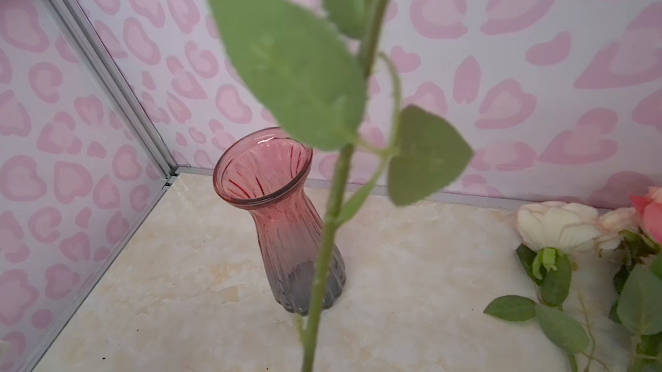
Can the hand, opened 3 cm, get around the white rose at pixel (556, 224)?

Nope.

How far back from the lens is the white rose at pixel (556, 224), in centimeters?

Around 36.9 cm.

